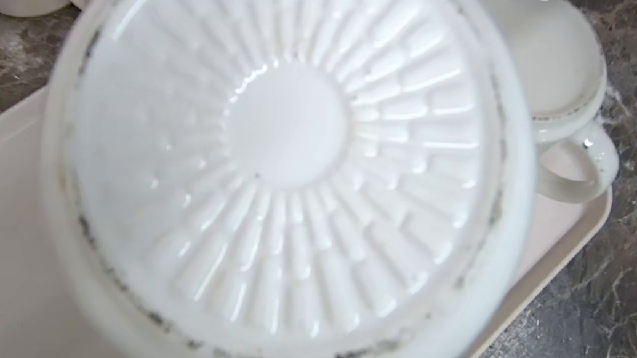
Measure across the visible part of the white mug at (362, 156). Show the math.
Actual size ~ 7.9 cm
Edges: (110, 341), (507, 51)
Apparent size = sqrt((507 - 110)**2 + (341 - 51)**2) = 492 px
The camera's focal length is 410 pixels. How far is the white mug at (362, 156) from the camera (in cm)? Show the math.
Depth = focal length * actual size / apparent size = 410 * 7.9 / 492 = 6.6 cm
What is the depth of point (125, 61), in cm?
7.0
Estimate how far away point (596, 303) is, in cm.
24.2
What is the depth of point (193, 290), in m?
0.06
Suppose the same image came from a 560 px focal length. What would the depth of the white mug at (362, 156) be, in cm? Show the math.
Depth = focal length * actual size / apparent size = 560 * 7.9 / 492 = 9.0 cm
